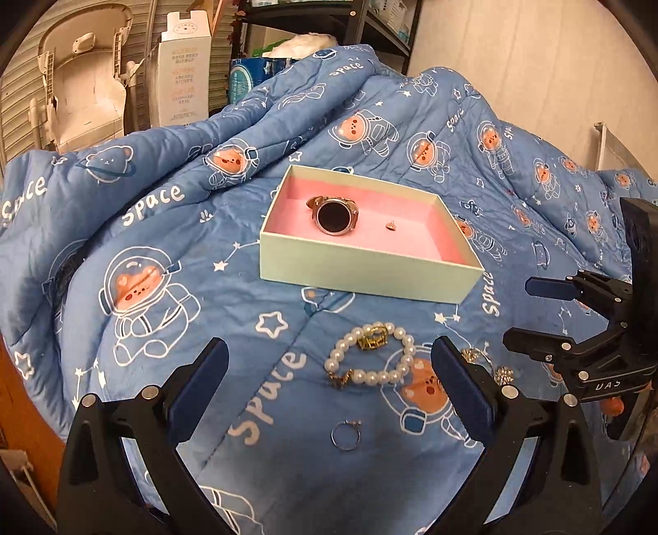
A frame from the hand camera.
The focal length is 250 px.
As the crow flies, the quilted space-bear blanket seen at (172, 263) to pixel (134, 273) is 0.037 m.
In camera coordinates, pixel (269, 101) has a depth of 0.384 m.
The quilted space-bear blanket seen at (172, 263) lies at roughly 0.188 m from the camera.
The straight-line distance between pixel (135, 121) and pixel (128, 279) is 1.161 m.
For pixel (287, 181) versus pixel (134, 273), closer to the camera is pixel (134, 273).
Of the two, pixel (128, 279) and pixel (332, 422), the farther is pixel (128, 279).
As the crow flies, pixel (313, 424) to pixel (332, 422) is 0.012 m.
